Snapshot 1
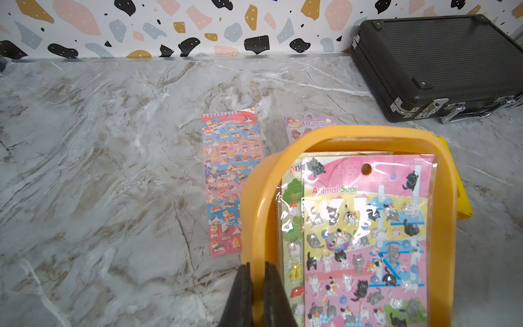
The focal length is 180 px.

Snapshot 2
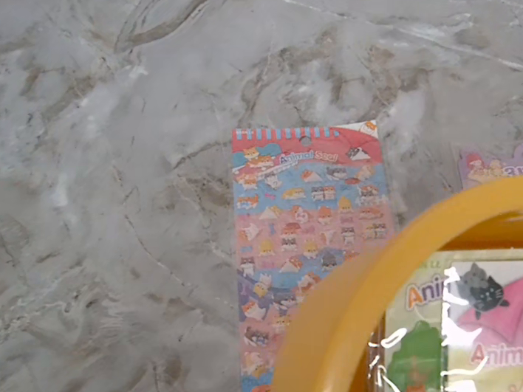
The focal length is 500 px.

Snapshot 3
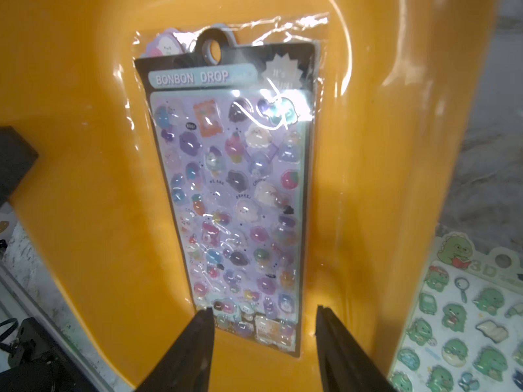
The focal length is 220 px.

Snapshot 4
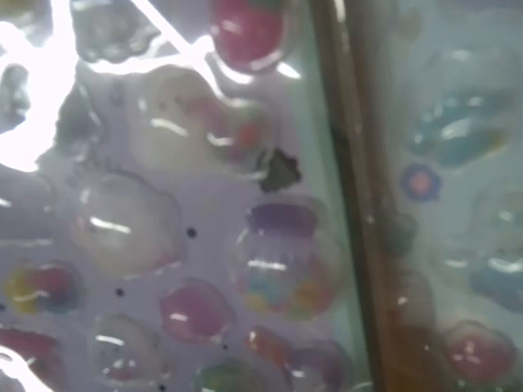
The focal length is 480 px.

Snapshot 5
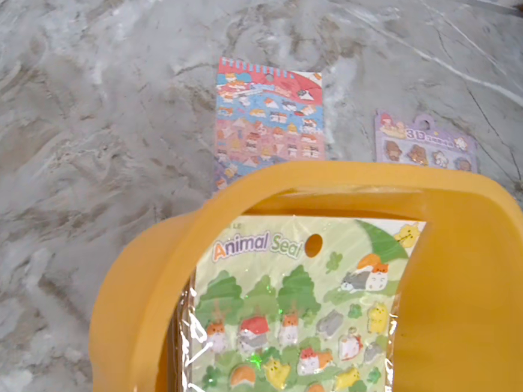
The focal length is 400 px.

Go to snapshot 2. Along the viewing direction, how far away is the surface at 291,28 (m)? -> 0.38 meters
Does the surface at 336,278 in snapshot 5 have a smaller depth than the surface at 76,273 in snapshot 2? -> Yes
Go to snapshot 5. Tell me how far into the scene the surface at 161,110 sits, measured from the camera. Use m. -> 0.33 meters
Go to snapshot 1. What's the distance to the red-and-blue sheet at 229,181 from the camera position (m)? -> 0.27 meters
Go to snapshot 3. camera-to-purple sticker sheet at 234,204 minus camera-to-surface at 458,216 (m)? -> -0.06 meters
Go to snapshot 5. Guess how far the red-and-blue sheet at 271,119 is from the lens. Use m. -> 0.36 meters
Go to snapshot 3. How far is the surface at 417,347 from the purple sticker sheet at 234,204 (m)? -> 0.19 meters
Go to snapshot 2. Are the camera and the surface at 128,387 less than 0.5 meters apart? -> Yes
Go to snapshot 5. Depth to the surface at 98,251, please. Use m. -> 0.26 meters
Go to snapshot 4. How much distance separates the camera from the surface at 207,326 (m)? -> 0.08 meters
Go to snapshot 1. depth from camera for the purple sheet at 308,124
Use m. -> 0.32 meters
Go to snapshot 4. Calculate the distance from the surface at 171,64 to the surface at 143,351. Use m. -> 0.05 meters
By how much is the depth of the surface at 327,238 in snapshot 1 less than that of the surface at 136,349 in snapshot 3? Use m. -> 0.03 meters
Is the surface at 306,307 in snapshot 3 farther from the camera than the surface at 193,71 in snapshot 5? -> No
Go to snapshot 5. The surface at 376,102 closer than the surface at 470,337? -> No
